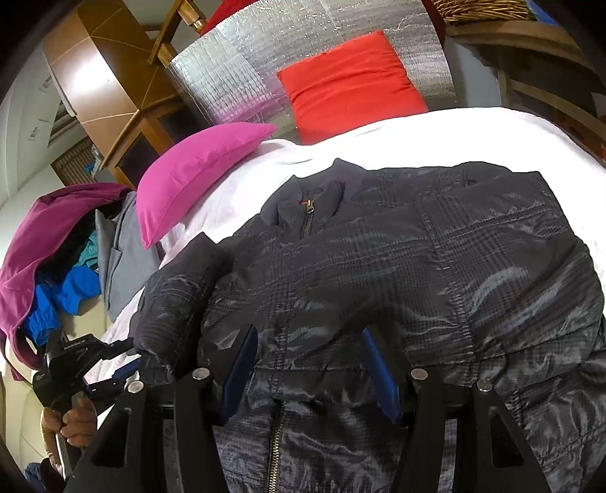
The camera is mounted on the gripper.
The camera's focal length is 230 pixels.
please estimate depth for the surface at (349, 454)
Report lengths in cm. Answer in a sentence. The surface at (349, 454) sits about 10.8 cm away.
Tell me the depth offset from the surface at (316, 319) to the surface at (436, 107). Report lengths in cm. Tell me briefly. Around 44.9 cm, I think.
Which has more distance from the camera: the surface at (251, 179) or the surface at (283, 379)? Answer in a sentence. That would be the surface at (251, 179).
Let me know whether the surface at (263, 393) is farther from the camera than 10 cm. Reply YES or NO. YES
